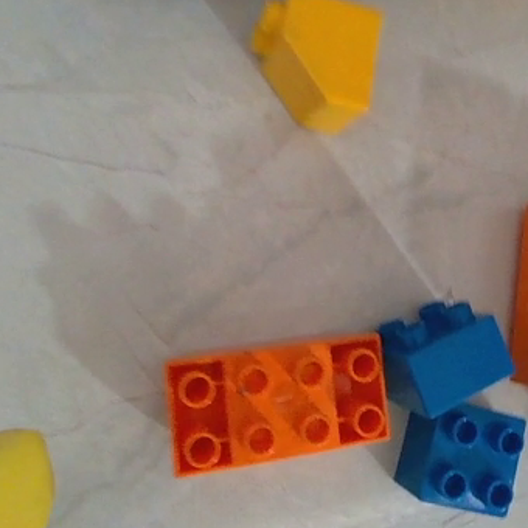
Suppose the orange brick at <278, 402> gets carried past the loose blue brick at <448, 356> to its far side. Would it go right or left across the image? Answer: right
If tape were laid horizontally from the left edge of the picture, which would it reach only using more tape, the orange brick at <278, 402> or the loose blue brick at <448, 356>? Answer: the loose blue brick
